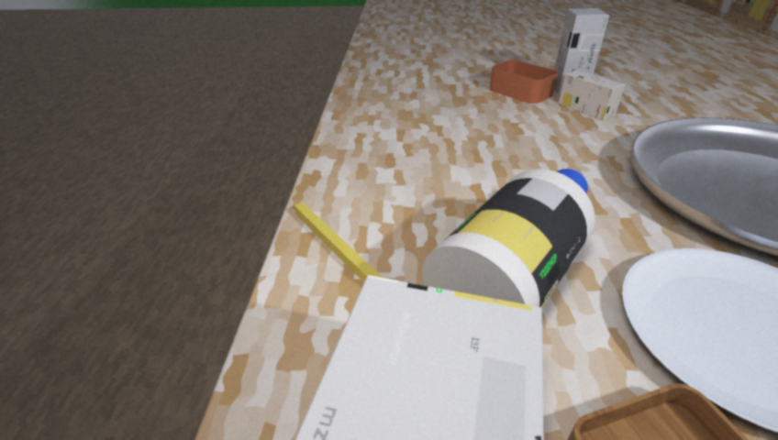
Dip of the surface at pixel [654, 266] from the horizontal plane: 26°
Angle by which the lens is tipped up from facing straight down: 53°
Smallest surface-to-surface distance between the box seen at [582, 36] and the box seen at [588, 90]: 0.6 inches
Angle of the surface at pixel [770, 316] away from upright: 90°
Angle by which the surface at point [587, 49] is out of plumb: 0°
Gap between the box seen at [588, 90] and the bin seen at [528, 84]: 0.8 inches
